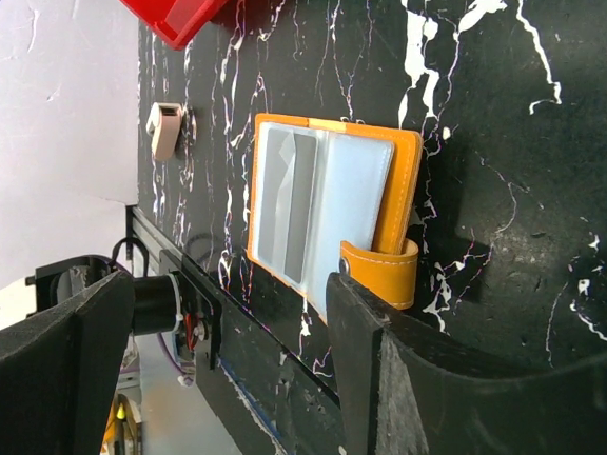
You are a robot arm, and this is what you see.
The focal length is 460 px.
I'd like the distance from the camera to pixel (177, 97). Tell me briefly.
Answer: The z-distance from the camera to pixel (177, 97) is 49.3 centimeters.
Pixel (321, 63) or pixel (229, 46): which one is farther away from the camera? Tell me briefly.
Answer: Of pixel (321, 63) and pixel (229, 46), the camera is farther from pixel (229, 46).
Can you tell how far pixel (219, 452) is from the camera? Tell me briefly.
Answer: From where the picture was taken, pixel (219, 452) is about 42.6 centimeters away.
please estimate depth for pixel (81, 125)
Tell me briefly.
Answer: The distance between the lens and pixel (81, 125) is 65.9 centimeters.
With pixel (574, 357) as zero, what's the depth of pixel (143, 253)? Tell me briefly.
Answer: The camera's distance to pixel (143, 253) is greater than its distance to pixel (574, 357) by 50.7 centimeters.
